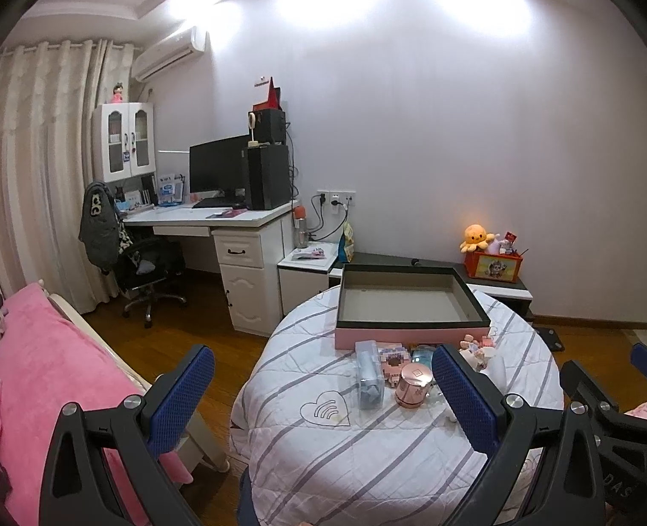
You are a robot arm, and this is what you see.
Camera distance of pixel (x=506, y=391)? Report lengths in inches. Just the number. 11.9
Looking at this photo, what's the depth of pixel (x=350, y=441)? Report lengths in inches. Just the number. 10.5
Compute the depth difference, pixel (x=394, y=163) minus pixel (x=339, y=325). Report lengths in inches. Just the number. 39.9
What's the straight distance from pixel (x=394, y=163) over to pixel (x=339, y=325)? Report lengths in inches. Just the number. 50.7
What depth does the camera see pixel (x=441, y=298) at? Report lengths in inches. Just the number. 22.4
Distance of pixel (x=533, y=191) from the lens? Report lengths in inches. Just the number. 47.2
